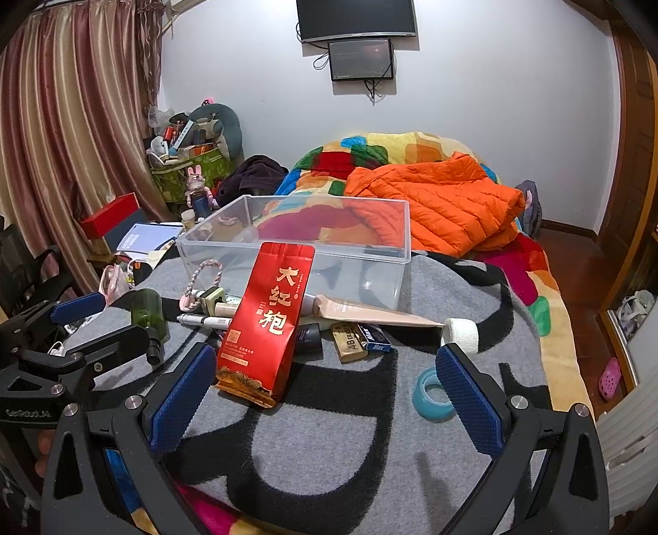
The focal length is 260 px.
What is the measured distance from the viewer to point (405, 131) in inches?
60.21

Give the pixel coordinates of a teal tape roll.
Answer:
(431, 394)

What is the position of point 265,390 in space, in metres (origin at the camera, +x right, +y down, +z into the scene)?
(-0.045, 0.086, 0.167)

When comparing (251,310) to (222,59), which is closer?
(251,310)

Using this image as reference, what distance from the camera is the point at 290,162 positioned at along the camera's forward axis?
1856 millimetres

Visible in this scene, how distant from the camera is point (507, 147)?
53.12 inches

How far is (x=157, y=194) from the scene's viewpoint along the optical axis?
1643mm

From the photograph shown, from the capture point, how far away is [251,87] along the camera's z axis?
1.53 meters

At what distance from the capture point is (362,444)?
149 millimetres

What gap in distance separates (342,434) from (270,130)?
1985 mm

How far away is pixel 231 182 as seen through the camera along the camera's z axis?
104.3 centimetres

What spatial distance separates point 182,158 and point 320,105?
1.03 m

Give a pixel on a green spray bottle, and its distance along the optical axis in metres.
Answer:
(149, 311), 0.225 metres

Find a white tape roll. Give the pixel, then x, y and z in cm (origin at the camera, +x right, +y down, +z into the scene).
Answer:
(461, 332), at (10.8, 5.2, 18.9)

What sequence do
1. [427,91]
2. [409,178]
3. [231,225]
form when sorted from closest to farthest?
[231,225]
[409,178]
[427,91]

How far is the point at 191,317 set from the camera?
0.25 metres

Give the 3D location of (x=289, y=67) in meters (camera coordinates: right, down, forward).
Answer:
(-0.263, -1.386, 1.408)

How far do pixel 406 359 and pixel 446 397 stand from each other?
0.168 feet

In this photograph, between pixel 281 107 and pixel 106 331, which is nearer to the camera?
pixel 106 331

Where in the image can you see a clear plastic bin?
[296,233]

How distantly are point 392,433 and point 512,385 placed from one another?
0.12 m

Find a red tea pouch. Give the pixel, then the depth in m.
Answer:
[266,318], 0.201 m
